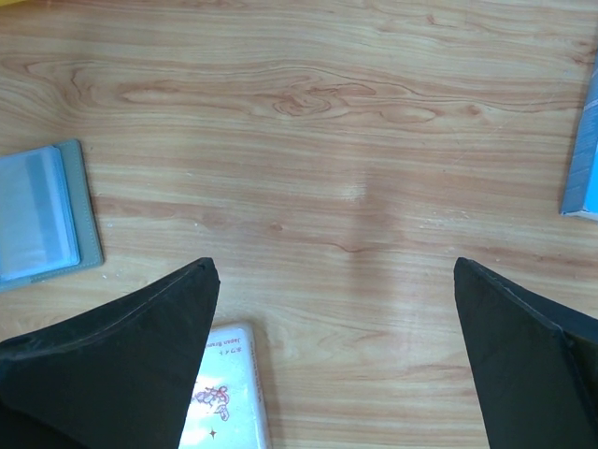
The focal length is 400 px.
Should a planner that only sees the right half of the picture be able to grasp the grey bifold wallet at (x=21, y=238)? no
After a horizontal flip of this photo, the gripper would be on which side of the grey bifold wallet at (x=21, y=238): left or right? left
